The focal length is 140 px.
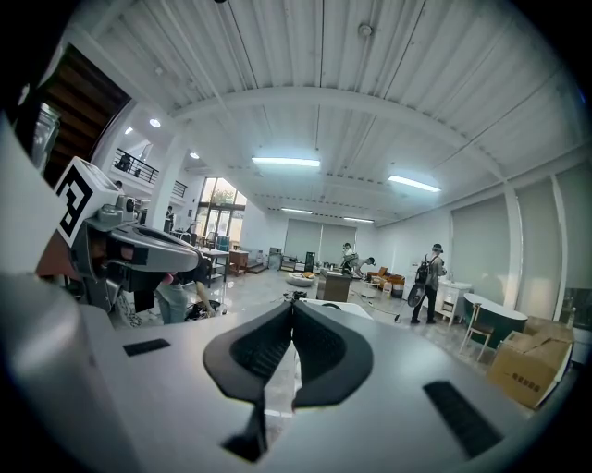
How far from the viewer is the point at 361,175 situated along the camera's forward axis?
2823mm

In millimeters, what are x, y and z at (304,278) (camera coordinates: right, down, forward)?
(240, 1421, 4259)

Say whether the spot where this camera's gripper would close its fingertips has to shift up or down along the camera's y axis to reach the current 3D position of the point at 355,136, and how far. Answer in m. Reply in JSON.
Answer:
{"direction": "up", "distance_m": 1.555}

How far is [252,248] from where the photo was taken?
6.32m

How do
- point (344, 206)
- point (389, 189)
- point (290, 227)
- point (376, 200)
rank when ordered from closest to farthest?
point (389, 189)
point (376, 200)
point (344, 206)
point (290, 227)

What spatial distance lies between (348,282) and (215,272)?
10.702 ft

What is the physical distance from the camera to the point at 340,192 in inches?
153.94

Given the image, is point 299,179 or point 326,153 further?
point 299,179

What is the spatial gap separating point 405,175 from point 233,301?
4328 millimetres

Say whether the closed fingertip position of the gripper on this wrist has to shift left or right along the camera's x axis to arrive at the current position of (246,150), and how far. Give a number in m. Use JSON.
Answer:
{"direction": "left", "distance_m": 1.019}

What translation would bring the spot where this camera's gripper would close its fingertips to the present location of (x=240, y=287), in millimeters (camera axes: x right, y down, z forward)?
(-1413, 1299, 3084)

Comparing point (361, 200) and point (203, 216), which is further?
point (203, 216)

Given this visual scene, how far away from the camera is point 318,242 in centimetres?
625.7

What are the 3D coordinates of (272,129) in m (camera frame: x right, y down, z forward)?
(-0.398, -1.673, 1.920)

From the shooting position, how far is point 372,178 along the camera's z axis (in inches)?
113.23

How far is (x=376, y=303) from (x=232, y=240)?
644.6 cm

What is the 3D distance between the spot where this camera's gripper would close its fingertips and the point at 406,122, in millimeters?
2124

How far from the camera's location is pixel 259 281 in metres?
4.09

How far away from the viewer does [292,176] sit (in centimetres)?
330.6

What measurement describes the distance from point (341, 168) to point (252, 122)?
6.337 feet

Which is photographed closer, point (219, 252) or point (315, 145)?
point (315, 145)

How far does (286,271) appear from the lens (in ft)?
20.49

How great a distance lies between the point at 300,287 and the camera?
13.295 ft

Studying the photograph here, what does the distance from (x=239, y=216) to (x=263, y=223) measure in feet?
4.32

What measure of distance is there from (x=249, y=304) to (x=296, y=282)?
200.9cm

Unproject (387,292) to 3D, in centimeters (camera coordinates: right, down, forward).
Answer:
(289.1, 189.7, 382.9)

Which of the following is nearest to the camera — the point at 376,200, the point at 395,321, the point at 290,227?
the point at 395,321
